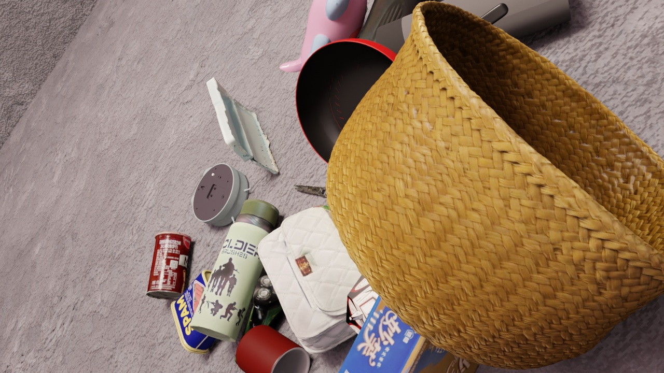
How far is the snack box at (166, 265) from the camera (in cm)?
94.5
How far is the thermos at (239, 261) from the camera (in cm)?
78.3
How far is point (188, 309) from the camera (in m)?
0.81
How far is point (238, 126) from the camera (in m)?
0.88
